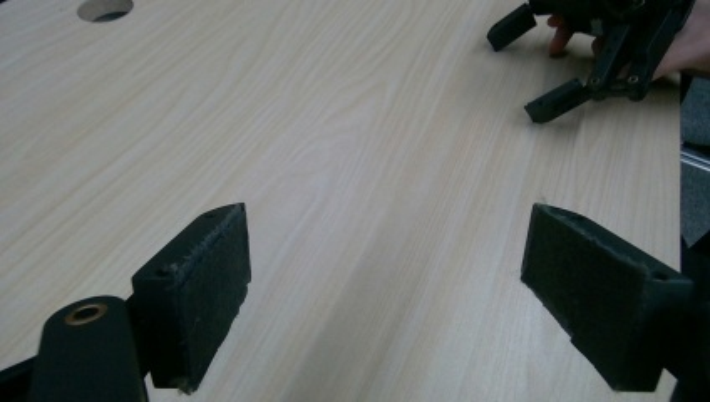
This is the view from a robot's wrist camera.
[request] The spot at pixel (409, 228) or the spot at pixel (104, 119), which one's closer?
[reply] The spot at pixel (409, 228).
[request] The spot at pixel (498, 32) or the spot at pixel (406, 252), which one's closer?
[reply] The spot at pixel (406, 252).
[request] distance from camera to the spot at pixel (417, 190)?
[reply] Roughly 25.3 cm.
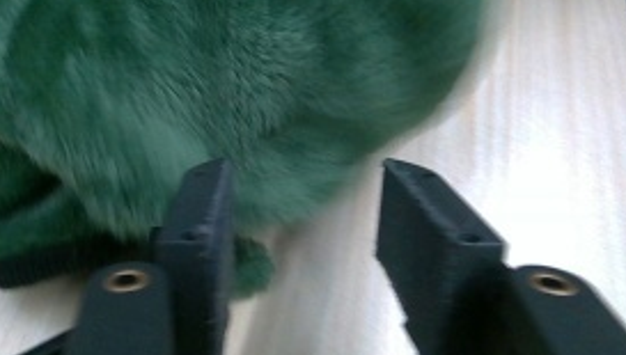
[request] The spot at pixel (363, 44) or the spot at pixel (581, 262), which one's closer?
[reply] The spot at pixel (363, 44).
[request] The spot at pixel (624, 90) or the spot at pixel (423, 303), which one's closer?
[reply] The spot at pixel (423, 303).
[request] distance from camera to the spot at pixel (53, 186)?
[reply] Roughly 11.2 cm.
